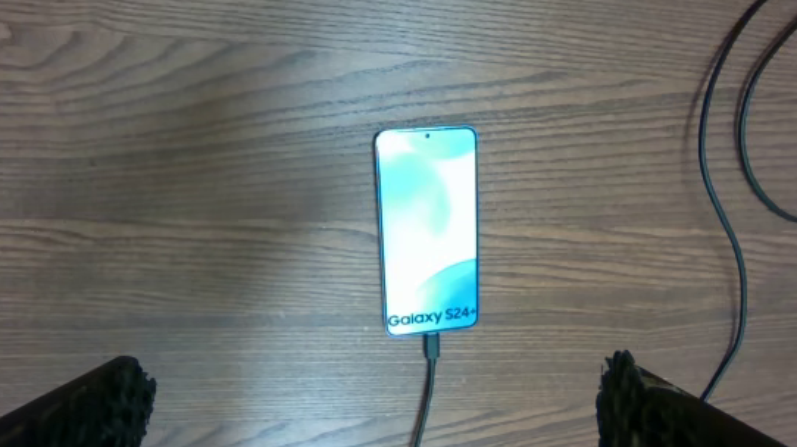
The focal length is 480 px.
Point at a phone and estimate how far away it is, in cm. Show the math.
Pixel: (427, 156)
Edge pixels: (425, 128), (434, 331)
Size in the image = √((434 - 425)² + (331 - 128)²) = 203 px
Real size ≈ 15.6 cm
Distance = focal length · real size / size in the image = 480 · 15.6 / 203 = 36.9 cm
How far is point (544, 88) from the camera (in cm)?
35.9
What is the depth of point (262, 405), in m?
0.372
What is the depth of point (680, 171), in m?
0.394
